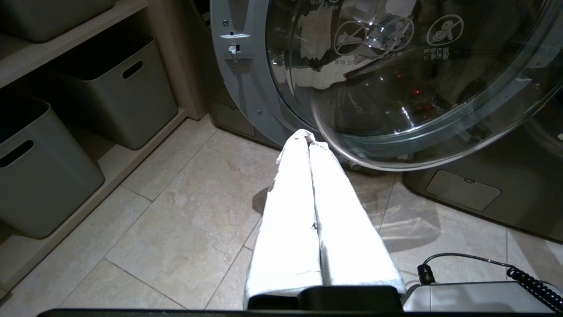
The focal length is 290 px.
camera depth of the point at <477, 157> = 29 in
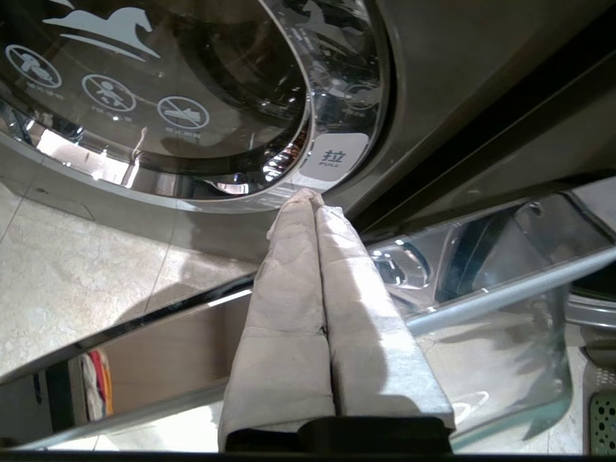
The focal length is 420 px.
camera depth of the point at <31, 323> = 34 in
